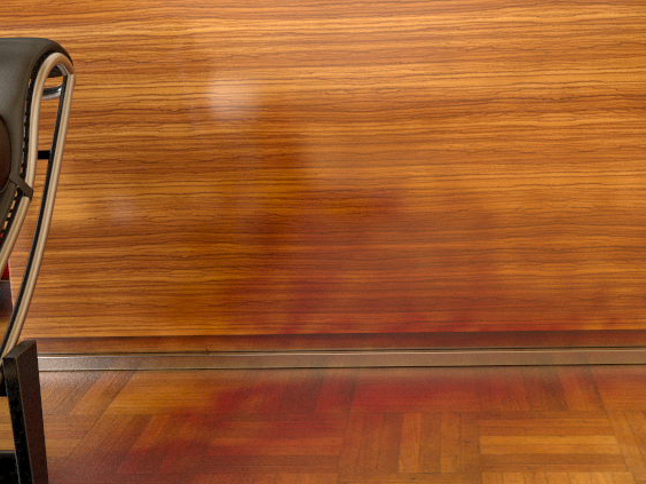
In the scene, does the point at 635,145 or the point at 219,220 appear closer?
the point at 635,145

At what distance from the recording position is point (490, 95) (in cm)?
215

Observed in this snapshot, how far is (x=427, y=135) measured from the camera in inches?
86.0

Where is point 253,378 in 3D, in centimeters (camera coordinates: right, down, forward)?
(-15, 30, 233)

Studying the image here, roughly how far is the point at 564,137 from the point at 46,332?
1262mm

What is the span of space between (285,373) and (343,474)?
0.51 metres

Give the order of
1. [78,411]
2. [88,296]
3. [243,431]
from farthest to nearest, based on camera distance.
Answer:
[88,296] > [78,411] > [243,431]

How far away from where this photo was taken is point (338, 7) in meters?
2.13

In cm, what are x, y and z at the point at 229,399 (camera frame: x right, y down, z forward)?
(-20, 34, 222)

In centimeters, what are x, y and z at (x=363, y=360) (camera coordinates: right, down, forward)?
(9, 27, 235)

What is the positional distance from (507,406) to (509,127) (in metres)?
0.59

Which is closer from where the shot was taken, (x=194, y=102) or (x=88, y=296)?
(x=194, y=102)

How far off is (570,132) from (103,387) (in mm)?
1178

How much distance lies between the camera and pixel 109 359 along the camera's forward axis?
242 cm

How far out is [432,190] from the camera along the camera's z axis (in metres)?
2.21

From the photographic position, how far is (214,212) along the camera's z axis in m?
2.29

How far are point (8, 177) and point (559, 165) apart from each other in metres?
1.15

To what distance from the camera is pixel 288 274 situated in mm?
2303

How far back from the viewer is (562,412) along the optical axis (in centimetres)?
205

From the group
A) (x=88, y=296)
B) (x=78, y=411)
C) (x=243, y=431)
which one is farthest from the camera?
(x=88, y=296)

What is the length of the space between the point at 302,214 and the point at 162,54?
468 millimetres

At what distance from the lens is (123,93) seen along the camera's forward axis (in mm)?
2240

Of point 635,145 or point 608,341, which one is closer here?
point 635,145
